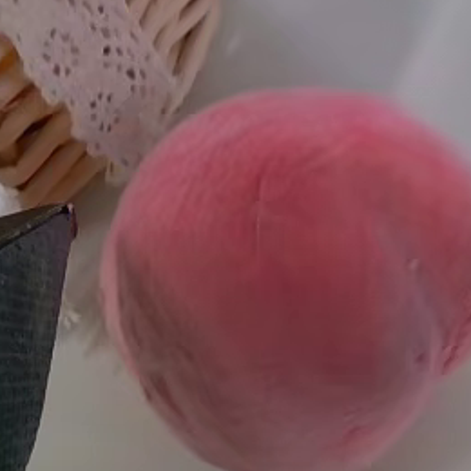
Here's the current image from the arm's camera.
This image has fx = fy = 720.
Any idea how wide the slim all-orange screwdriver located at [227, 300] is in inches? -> No slim all-orange screwdriver in this image
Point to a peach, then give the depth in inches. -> [303, 301], 4.4 in
